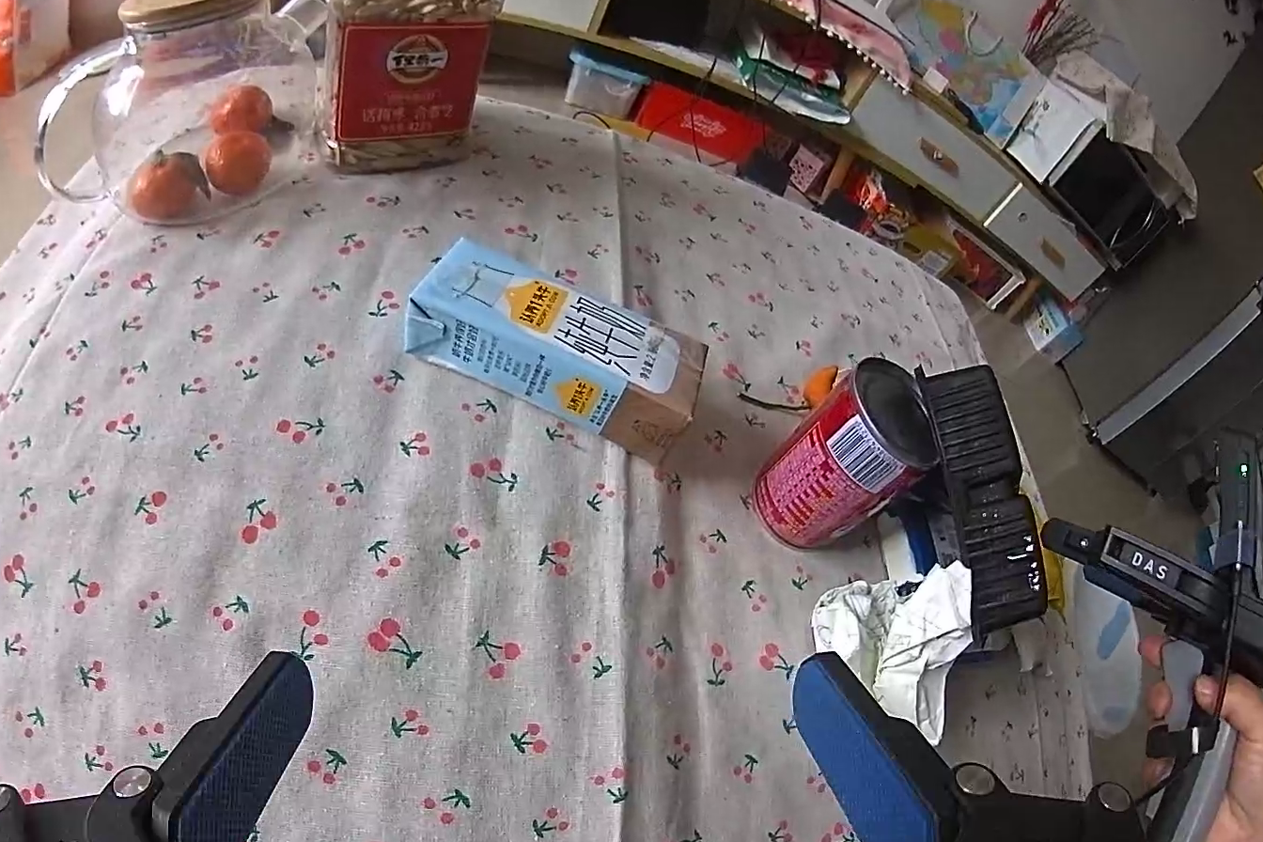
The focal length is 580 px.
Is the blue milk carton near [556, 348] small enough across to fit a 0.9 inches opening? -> no
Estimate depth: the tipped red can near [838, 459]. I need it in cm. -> ~20 centimeters
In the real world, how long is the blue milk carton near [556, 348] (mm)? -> ~116 millimeters
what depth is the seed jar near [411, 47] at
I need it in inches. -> ~9 inches
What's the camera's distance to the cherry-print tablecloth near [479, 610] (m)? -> ~0.20 meters
